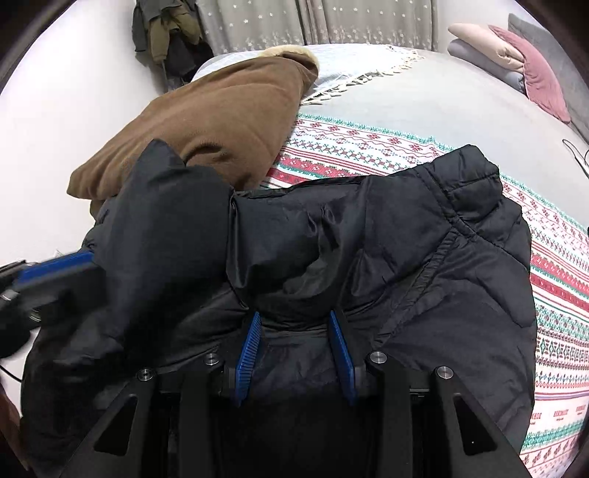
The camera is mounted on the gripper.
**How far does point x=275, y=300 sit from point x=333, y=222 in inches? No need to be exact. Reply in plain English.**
Somewhere around 2 in.

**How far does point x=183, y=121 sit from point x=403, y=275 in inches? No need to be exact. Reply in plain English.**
Somewhere around 9 in.

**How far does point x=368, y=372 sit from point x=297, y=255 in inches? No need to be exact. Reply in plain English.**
Somewhere around 3 in.

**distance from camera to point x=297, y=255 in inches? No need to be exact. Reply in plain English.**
Point x=297, y=255 sits about 5 in away.

